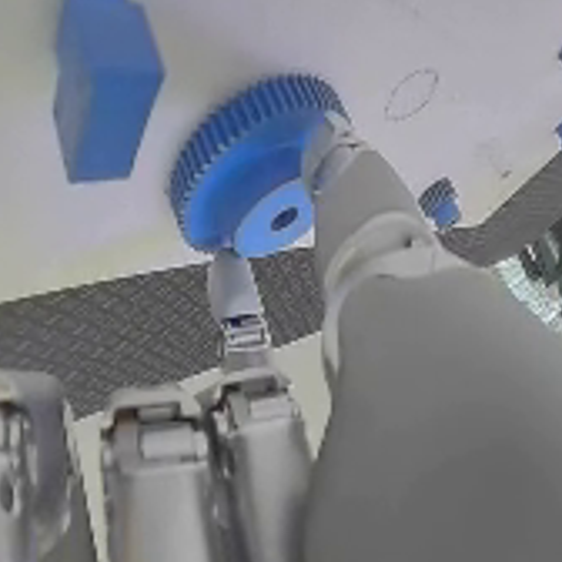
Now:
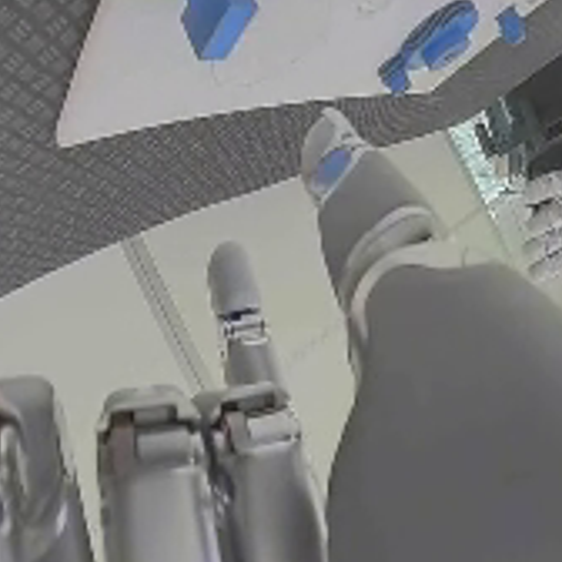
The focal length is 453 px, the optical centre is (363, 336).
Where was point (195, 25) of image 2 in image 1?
[68, 108]
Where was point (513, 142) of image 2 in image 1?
[561, 270]
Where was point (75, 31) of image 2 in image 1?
out of view
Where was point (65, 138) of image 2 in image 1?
out of view
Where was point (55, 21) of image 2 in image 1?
out of view
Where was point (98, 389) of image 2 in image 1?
hidden
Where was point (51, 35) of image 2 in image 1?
out of view
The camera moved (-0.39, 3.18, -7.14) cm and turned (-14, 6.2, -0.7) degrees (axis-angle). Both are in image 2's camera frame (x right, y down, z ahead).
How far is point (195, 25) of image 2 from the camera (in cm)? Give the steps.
Match in image 1: (68, 108)
Lens distortion: too large to triangulate
Estimated depth ≈ 11.8 cm
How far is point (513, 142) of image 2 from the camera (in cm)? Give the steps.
Match in image 1: (561, 270)
Lens distortion: too large to triangulate
Estimated depth ≈ 179.9 cm
